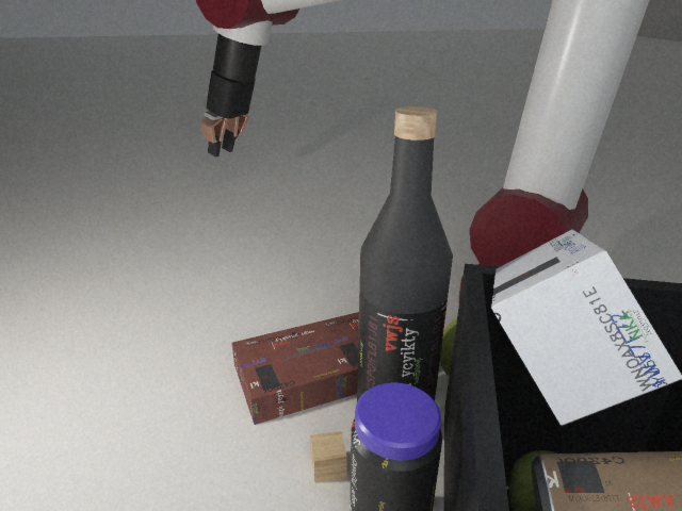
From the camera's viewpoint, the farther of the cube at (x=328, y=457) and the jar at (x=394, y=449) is the cube.
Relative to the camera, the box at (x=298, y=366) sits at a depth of 51.1 cm.
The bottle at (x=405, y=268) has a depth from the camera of 37.8 cm.
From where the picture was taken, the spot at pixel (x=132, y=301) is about 67.8 cm away.
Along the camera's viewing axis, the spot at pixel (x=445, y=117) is 162.2 cm out.
